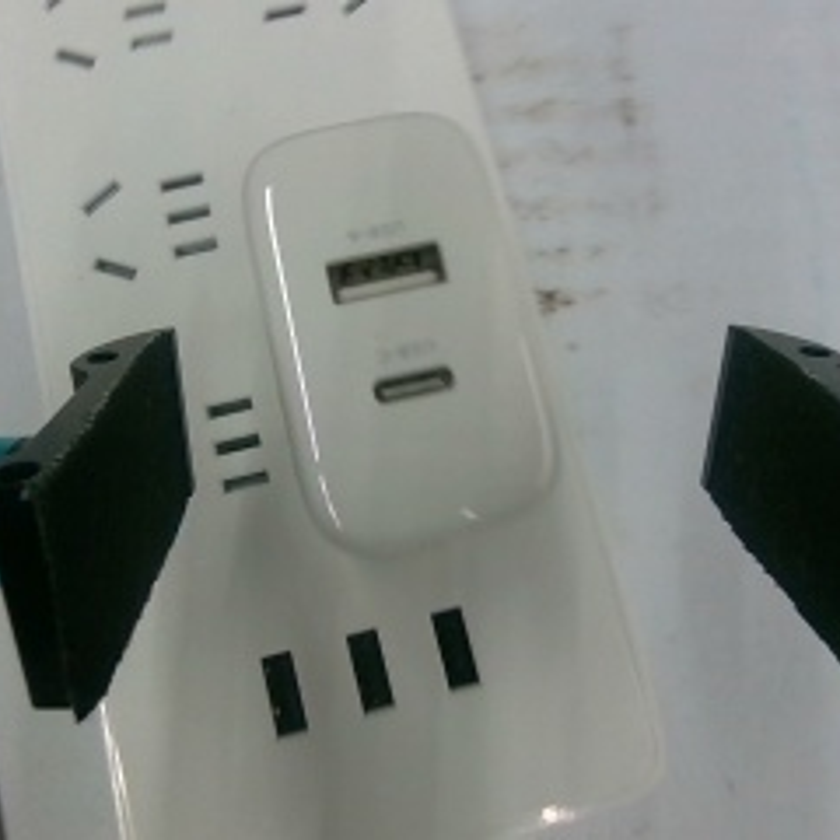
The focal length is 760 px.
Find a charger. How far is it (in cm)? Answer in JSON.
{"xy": [400, 323], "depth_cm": 12.9}
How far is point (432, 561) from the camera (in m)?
0.122
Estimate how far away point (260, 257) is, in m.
0.131
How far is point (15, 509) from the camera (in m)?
0.070
